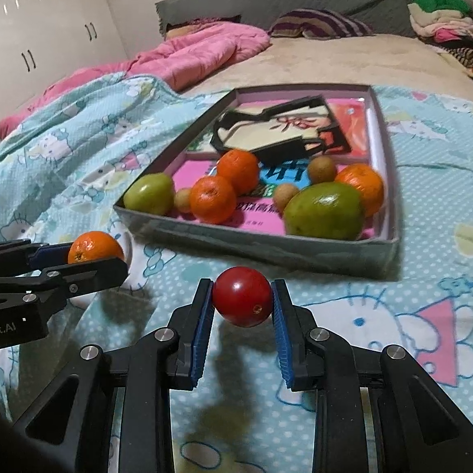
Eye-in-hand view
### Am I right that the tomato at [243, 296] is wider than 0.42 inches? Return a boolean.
true

